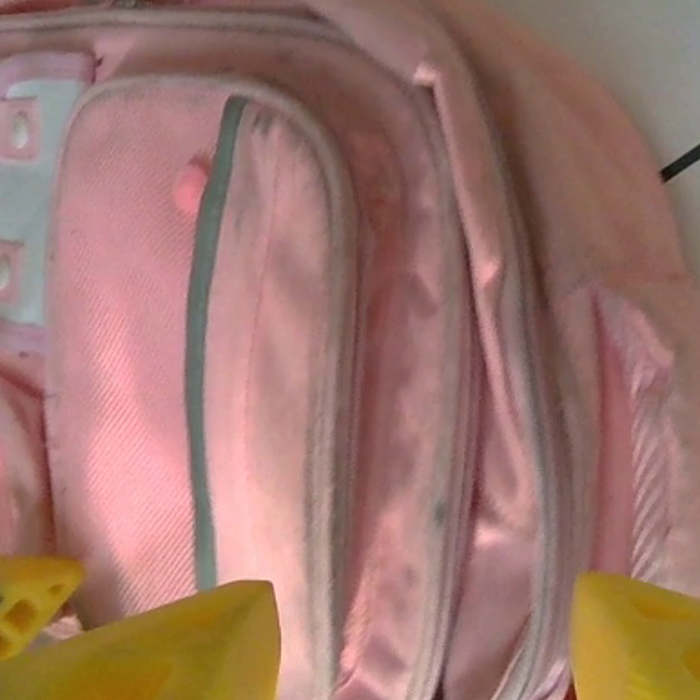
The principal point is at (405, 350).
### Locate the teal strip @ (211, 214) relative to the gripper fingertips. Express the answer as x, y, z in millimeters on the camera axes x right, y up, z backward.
(-60, 75, -119)

